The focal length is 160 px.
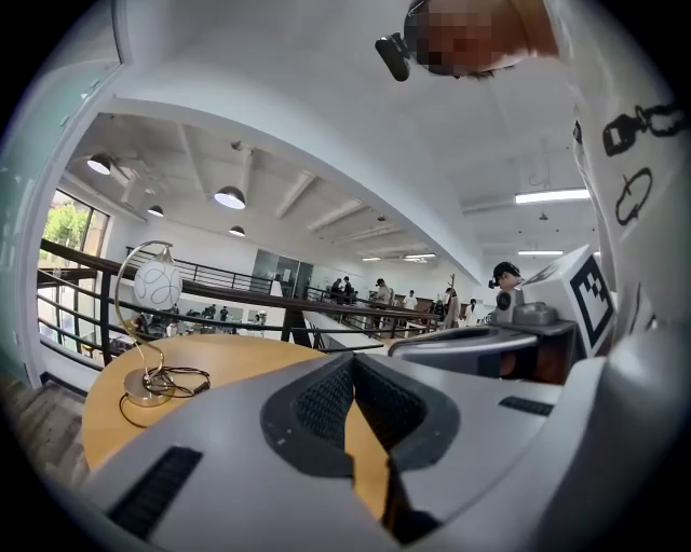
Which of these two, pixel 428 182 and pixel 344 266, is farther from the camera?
pixel 344 266

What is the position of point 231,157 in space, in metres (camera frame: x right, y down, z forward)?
(-2.678, -2.733, 2.796)

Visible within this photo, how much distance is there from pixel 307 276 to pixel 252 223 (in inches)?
114.47

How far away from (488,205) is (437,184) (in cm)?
153.3

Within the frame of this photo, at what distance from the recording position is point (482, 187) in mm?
2391

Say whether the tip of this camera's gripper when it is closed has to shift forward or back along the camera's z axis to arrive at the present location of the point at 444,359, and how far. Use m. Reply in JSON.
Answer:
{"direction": "back", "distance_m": 0.022}

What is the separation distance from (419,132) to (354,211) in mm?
2895

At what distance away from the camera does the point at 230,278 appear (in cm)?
511.3

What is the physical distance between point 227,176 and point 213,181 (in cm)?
66.5

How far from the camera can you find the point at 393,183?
1.771m

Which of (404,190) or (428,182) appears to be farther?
(428,182)

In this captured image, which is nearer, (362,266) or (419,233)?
(419,233)

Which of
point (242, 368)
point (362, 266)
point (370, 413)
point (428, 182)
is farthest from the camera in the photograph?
point (362, 266)

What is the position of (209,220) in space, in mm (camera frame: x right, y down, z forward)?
(-4561, -1840, 4306)

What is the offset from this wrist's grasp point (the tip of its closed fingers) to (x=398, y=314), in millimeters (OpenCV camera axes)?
(626, 425, 1820)

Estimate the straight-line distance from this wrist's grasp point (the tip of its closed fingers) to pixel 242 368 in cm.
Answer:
66.9

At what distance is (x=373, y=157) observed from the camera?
5.169 ft

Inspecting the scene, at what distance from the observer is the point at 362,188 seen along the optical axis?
1531 mm

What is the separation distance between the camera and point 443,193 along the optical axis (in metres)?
2.593

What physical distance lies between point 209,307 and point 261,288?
6.545 ft

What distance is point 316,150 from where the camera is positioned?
1.186 meters

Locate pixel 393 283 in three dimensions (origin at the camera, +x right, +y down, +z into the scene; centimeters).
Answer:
(181.4, 29.0, 627.1)

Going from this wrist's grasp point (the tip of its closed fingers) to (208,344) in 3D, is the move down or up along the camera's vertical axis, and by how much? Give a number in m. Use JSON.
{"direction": "down", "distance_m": 0.272}

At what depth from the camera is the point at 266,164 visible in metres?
3.159

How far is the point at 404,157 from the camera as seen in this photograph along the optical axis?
6.232 ft

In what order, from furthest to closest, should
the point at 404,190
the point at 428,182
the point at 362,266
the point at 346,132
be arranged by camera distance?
1. the point at 362,266
2. the point at 428,182
3. the point at 404,190
4. the point at 346,132

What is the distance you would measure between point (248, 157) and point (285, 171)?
0.930 meters
